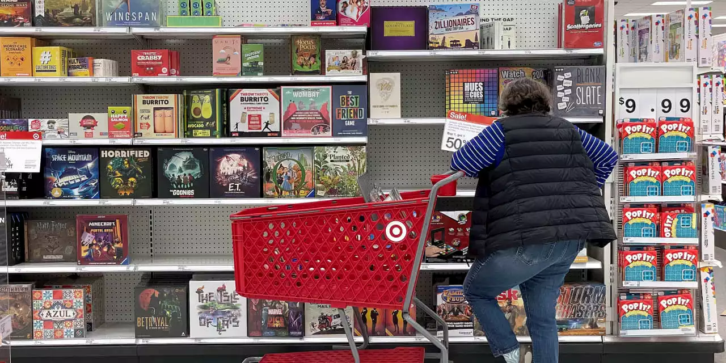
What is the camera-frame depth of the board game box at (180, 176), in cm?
370.7
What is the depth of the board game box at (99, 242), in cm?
374.4
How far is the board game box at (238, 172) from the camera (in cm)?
370.9
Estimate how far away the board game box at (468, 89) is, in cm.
373.4
